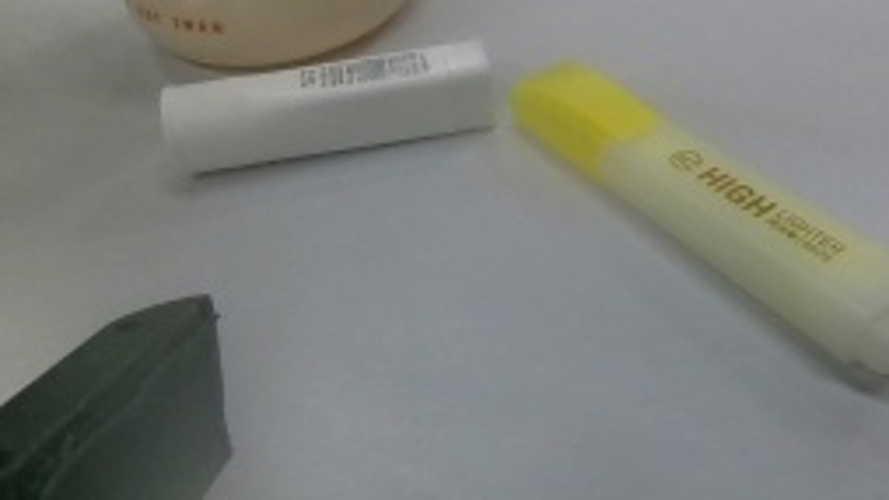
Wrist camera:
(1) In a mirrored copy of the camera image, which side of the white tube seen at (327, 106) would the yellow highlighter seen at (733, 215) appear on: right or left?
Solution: left
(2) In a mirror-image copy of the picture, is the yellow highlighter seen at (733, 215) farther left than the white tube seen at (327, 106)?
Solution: yes
